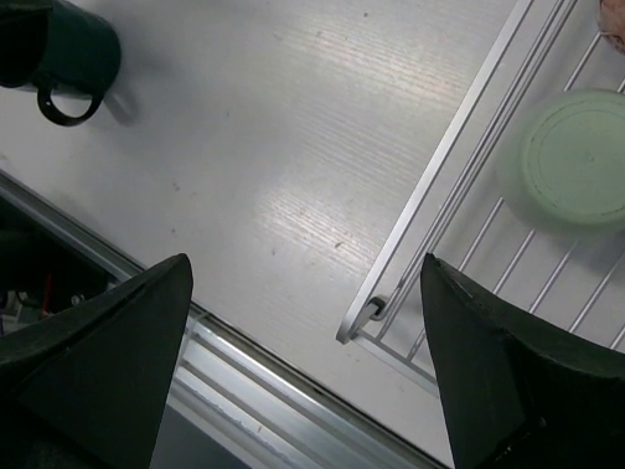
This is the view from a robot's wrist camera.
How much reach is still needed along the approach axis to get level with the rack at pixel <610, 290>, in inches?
It's 3.2 in.
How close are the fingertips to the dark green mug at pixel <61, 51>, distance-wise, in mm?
364 mm from the fingertips.
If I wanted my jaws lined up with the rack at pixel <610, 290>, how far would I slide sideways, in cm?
Estimate: 19.5 cm to the right.
